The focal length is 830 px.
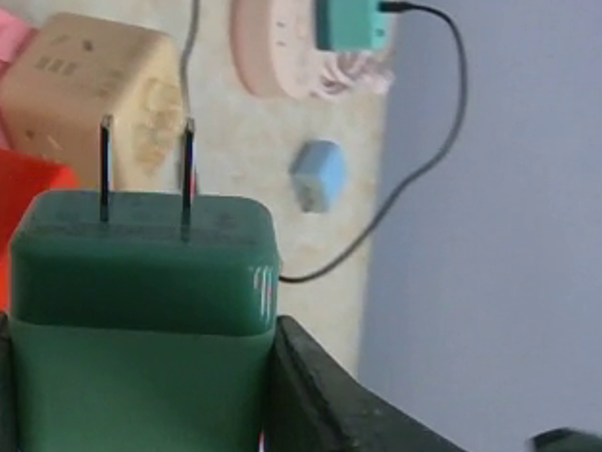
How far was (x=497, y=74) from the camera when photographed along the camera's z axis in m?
0.893

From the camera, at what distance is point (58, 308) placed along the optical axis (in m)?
0.123

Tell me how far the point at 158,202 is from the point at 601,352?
0.781m

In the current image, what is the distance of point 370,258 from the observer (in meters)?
0.870

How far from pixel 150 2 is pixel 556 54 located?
1.691 ft

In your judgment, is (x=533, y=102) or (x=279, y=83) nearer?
(x=279, y=83)

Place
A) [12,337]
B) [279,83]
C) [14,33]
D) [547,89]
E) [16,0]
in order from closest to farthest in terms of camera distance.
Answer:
[12,337]
[14,33]
[16,0]
[279,83]
[547,89]

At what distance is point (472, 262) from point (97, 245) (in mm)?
800

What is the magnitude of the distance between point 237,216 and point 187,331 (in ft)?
0.071

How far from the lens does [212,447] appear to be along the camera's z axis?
13.7 centimetres

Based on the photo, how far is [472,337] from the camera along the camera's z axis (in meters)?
0.894

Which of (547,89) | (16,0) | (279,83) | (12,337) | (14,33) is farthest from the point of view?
(547,89)

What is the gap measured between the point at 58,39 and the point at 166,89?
0.049m

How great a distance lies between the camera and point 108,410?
0.432ft

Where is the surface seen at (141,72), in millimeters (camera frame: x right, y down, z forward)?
(-63, -60, 319)

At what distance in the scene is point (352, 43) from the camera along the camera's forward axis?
2.007 ft

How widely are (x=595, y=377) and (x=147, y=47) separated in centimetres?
65.6

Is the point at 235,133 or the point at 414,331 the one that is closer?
the point at 235,133

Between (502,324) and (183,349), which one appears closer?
(183,349)

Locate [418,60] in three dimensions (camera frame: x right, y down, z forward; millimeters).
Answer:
(120, -177, 923)

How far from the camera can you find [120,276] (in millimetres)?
122

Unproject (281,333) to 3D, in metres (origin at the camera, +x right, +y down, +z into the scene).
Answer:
(-0.004, 0.018, 0.138)

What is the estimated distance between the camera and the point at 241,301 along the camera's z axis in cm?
12.6
